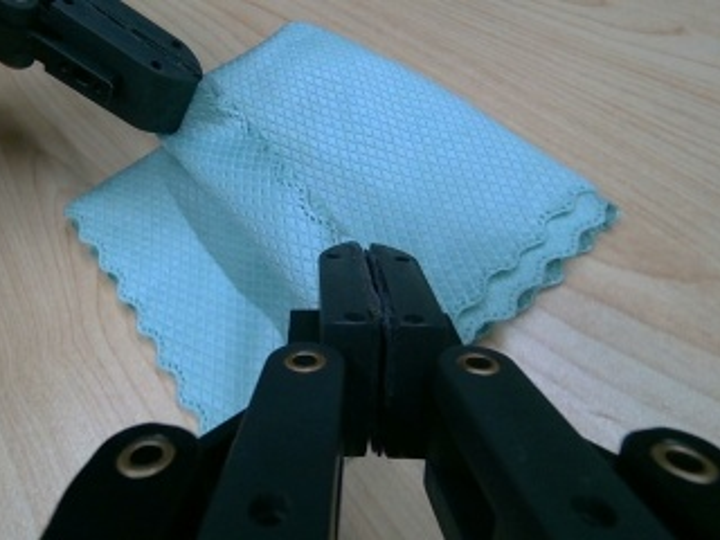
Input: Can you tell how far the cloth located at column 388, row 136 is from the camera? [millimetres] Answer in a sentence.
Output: In this image, the depth of the cloth located at column 388, row 136 is roughly 154 millimetres.
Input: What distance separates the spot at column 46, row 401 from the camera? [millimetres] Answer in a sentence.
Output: In this image, the depth of the spot at column 46, row 401 is roughly 130 millimetres.
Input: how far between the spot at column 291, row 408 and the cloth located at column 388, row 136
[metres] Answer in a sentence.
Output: The direct distance between the spot at column 291, row 408 and the cloth located at column 388, row 136 works out to 0.112 metres.
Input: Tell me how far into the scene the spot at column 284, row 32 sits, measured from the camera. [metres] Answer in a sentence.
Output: The spot at column 284, row 32 sits 0.176 metres from the camera.
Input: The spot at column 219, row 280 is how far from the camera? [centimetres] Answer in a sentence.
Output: Relative to the camera, the spot at column 219, row 280 sits at a depth of 14.1 centimetres.
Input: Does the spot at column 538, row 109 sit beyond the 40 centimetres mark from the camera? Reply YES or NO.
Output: NO
